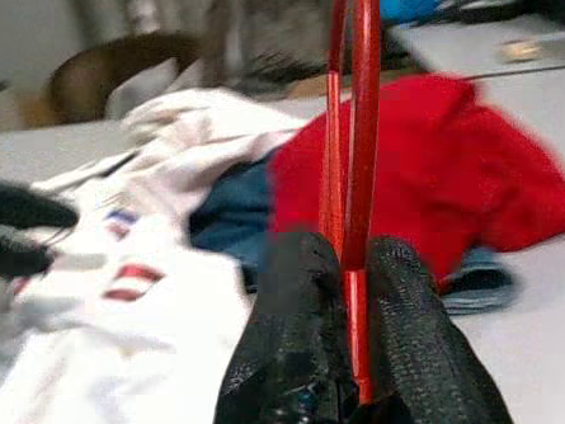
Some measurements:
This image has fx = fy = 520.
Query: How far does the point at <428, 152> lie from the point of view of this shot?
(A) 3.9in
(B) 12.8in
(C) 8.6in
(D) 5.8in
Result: (B)
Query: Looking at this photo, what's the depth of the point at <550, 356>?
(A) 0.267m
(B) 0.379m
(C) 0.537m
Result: (A)
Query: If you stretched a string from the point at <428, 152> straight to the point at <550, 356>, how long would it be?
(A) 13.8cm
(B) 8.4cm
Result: (A)
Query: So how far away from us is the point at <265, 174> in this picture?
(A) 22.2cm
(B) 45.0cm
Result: (B)
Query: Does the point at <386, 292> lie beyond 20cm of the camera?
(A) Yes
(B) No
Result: (B)
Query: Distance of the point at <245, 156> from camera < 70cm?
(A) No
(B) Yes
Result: (B)
